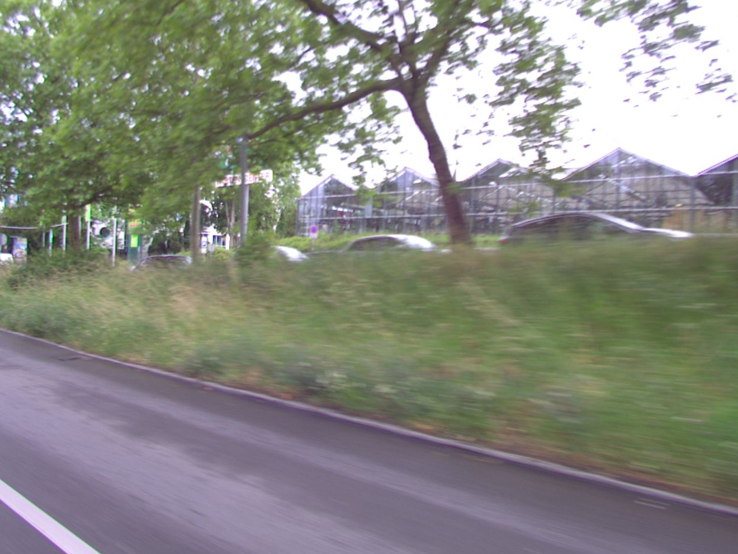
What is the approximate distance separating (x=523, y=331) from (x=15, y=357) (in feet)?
30.0

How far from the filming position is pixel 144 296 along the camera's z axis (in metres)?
13.8

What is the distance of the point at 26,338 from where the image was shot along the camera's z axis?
13.0 m

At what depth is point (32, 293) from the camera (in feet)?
50.5

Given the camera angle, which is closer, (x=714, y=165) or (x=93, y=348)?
(x=93, y=348)

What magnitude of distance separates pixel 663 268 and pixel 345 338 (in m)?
4.56

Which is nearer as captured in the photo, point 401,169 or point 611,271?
point 611,271

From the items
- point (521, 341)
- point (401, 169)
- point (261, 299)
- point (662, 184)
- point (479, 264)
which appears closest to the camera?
point (521, 341)

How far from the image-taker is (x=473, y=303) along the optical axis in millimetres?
8279

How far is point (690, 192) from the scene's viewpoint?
30.3 meters

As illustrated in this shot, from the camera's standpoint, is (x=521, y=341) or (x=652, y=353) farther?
(x=521, y=341)

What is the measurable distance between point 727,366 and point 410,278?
504 centimetres

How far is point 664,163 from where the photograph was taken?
25.3 m

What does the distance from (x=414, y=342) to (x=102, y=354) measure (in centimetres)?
610

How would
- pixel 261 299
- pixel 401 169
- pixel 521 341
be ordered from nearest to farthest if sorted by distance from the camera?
1. pixel 521 341
2. pixel 261 299
3. pixel 401 169

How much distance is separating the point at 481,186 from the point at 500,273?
24.4 meters

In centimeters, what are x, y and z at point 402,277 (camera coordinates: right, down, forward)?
(60, 0, 993)

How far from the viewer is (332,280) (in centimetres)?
1102

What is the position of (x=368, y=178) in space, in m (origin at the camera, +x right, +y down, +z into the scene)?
(-0.01, -2.73, 15.79)

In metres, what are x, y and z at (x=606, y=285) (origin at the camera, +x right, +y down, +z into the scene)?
(3.21, 0.11, 7.59)

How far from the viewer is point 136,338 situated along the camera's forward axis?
10.2 metres

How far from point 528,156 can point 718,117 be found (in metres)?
4.04

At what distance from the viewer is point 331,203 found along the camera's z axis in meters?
37.7
